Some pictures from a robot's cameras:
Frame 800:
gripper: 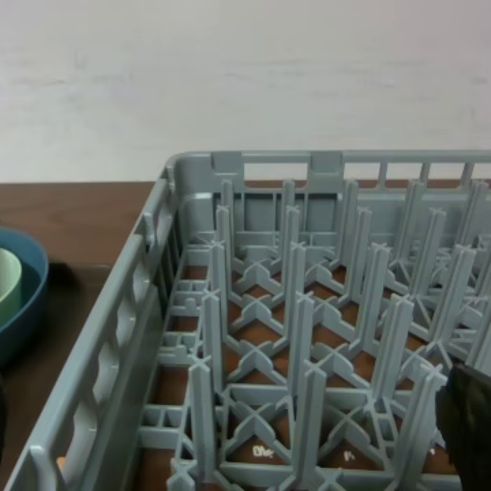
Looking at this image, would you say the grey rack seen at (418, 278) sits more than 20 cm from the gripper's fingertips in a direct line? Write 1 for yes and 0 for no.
1
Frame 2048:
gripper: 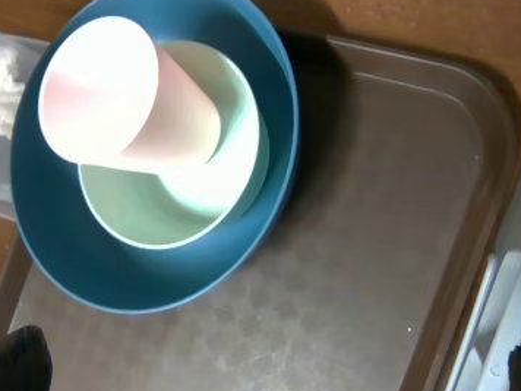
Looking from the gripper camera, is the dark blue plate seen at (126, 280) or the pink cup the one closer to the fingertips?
pink cup
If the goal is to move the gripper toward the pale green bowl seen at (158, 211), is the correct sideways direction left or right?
left
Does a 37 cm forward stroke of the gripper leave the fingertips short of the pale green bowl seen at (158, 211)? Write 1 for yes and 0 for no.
0
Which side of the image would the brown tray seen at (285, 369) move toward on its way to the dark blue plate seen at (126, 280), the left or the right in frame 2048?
left
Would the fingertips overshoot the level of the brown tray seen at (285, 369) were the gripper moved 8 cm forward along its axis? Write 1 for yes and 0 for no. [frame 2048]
0
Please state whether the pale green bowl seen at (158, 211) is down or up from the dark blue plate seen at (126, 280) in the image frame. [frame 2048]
up
